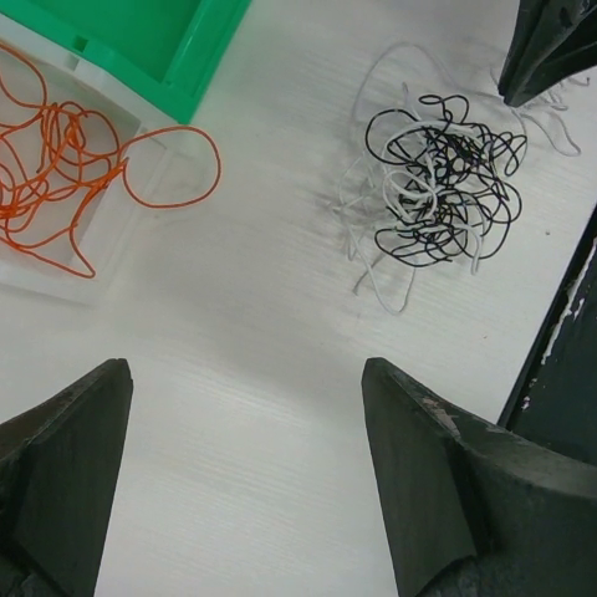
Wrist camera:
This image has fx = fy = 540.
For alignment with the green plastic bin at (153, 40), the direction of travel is left.
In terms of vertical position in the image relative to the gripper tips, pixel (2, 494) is further down.
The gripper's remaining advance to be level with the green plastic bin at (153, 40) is 259mm.
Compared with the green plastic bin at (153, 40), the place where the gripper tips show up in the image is lower.
